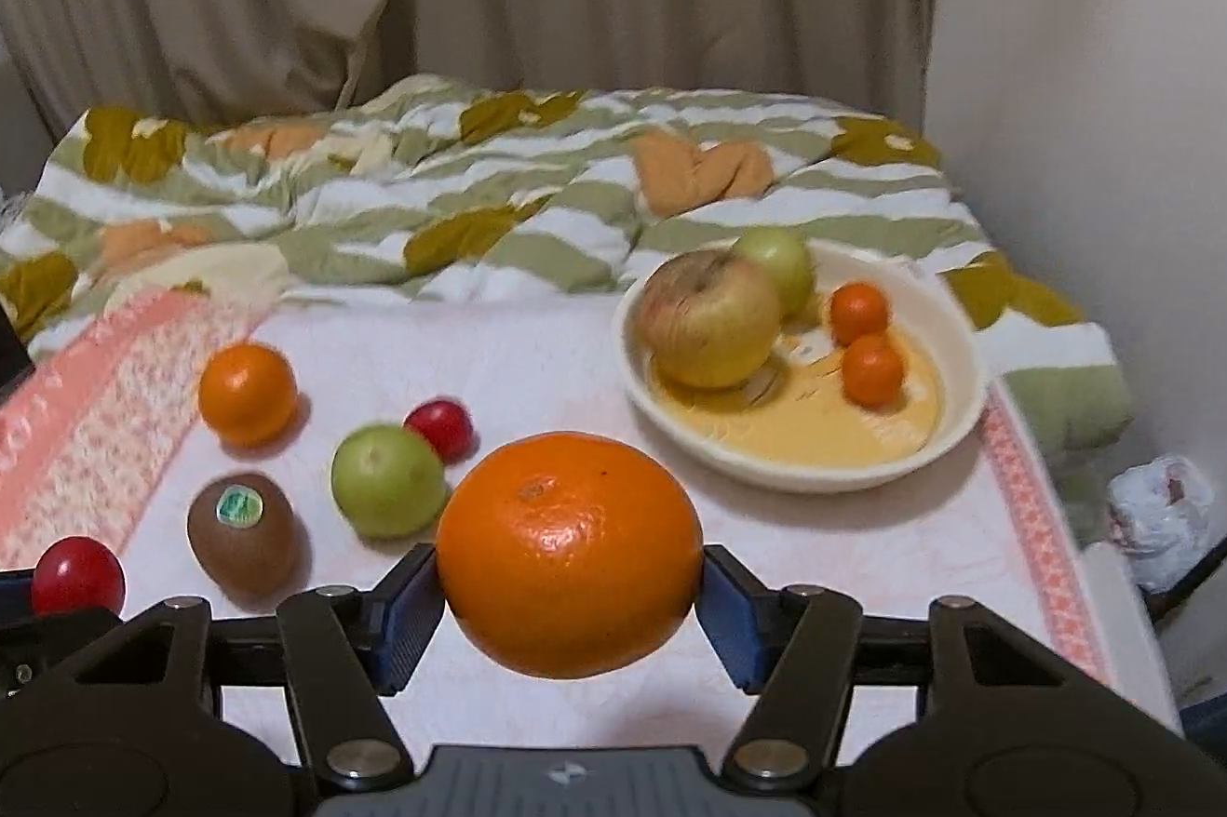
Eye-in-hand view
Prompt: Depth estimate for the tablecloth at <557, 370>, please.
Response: Estimated at 39.2 centimeters.

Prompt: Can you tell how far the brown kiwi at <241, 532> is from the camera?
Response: That's 27.4 centimeters.

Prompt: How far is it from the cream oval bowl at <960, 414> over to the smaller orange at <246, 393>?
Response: I'd say 36.7 centimeters.

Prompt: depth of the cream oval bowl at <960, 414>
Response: Maybe 30.4 centimeters.

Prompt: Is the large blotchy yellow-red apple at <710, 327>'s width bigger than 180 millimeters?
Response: nope

